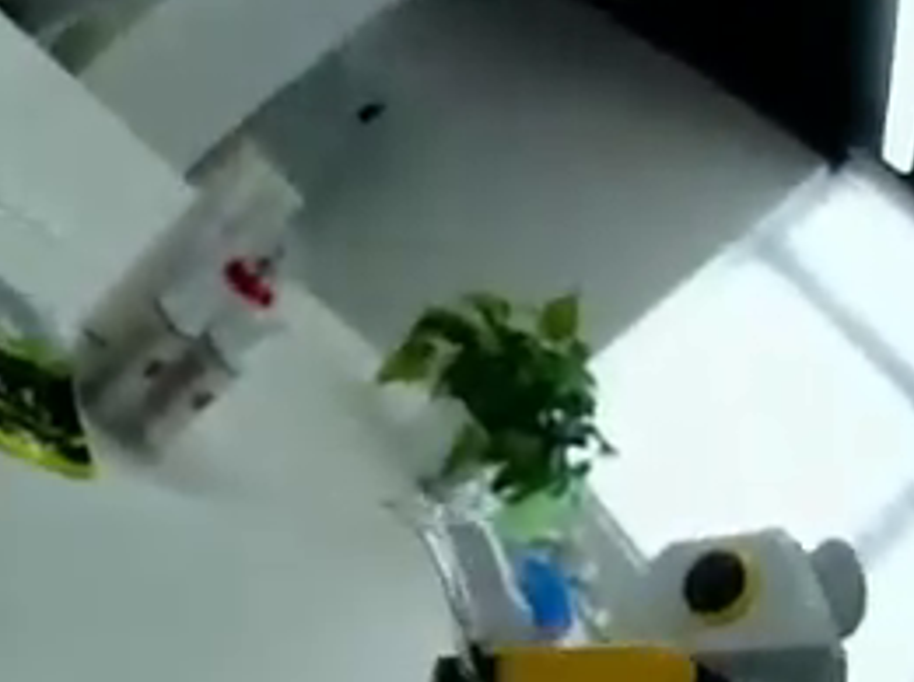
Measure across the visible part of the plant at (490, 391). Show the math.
Real size ≈ 36.5 cm
Edge pixels: (469, 295), (515, 503)
Apparent size = sqrt((515 - 469)^2 + (503 - 295)^2) = 213 px
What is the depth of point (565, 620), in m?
0.962
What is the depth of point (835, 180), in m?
2.542
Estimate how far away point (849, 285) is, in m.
2.398
